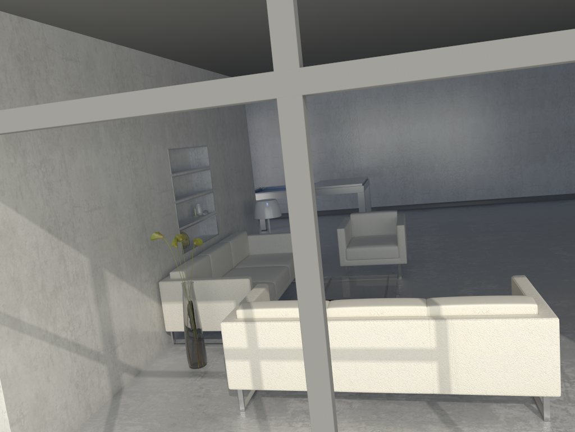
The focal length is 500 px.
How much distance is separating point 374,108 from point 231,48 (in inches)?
232

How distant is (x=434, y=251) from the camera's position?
658cm

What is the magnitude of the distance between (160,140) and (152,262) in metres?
1.08

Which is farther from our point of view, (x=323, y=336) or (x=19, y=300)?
(x=19, y=300)

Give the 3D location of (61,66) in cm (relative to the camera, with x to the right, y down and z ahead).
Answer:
(-145, -96, 320)

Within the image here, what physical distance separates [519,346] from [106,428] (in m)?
2.47

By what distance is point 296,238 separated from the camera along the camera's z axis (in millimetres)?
970

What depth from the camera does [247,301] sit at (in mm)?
3389

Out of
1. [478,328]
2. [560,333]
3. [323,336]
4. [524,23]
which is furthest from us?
[524,23]

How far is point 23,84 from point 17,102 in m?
0.12

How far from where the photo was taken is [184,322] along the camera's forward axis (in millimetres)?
3766

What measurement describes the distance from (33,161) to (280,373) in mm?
1917

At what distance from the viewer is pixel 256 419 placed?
119 inches

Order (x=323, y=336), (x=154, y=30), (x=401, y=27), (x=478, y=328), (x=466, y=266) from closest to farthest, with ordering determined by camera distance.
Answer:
1. (x=323, y=336)
2. (x=478, y=328)
3. (x=154, y=30)
4. (x=401, y=27)
5. (x=466, y=266)

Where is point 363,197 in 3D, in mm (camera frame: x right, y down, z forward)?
(1185, -286, 7815)

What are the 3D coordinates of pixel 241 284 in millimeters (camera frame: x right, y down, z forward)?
(-370, 550, 3980)

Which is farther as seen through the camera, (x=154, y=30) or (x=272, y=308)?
(x=154, y=30)

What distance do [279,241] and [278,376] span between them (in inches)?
111

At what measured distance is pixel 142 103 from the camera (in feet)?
3.27

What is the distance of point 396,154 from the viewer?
9.91m

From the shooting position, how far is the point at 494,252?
6213 millimetres

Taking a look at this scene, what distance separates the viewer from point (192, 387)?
350cm
